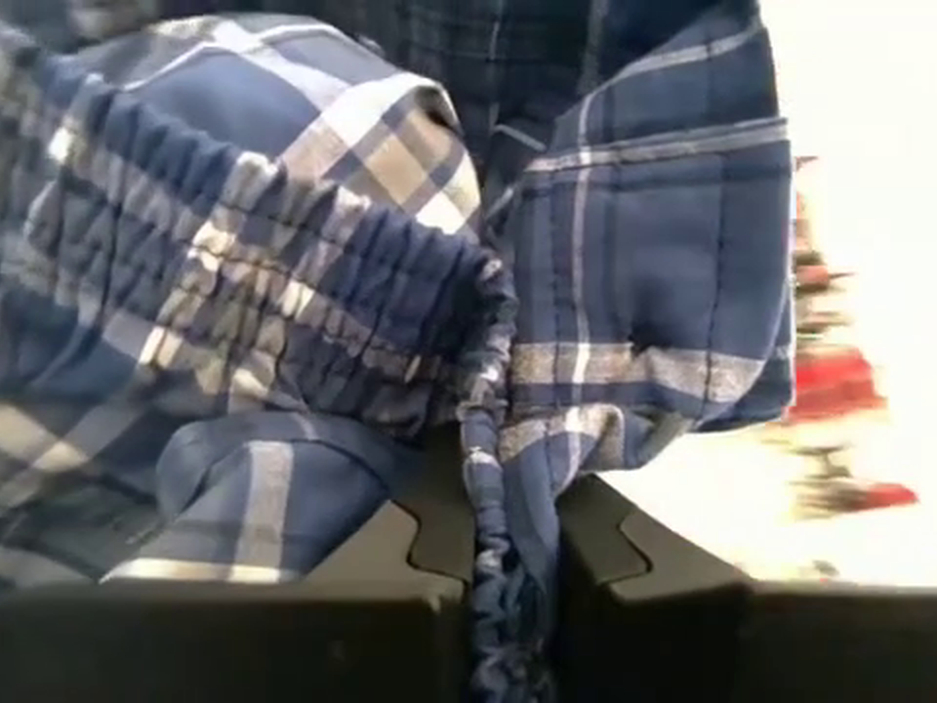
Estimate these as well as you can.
Give me the depth of the plaid shirt near (485, 459). Report lengths in inches. Tell me briefly.
Answer:
The plaid shirt near (485, 459) sits about 3.1 inches away.
